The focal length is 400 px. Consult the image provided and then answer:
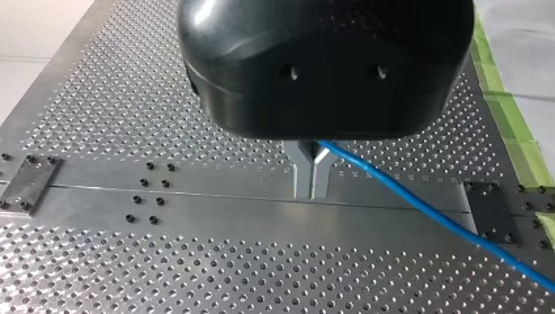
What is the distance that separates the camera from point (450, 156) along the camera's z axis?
600mm

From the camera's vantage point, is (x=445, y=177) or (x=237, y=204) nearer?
(x=237, y=204)

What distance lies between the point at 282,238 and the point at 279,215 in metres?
0.04

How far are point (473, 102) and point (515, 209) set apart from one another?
22.3 cm

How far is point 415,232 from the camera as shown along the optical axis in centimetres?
51.4

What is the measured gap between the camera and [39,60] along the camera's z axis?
2.441 feet

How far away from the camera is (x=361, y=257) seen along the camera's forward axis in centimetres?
49.1

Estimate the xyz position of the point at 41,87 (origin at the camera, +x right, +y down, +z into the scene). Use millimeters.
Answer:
(-415, -142, 688)

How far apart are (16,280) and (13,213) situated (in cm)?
10.0

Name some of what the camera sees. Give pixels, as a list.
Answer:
- blue cable (419, 202)

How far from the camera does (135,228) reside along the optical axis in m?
0.51

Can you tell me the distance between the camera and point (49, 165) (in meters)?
0.57

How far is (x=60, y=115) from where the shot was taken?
643 mm

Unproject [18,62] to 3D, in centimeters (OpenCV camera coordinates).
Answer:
(-49.0, -20.0, 74.2)

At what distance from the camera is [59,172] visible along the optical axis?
56.6cm

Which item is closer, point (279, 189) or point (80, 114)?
point (279, 189)

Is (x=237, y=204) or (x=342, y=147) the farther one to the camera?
(x=342, y=147)

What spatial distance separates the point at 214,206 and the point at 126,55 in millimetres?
397
